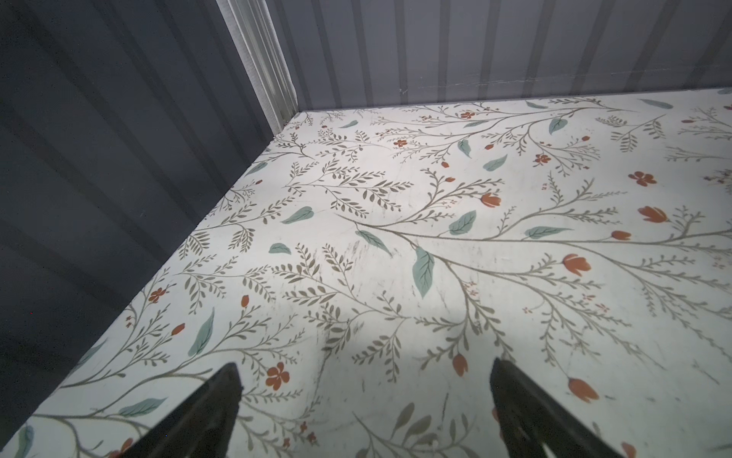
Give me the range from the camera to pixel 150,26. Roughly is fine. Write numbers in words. Twenty-six centimetres.
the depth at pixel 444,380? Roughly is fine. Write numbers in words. Fourteen centimetres.
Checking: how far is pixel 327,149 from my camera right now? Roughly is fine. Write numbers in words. Thirty-two centimetres.
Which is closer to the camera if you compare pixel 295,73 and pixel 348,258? Pixel 348,258.
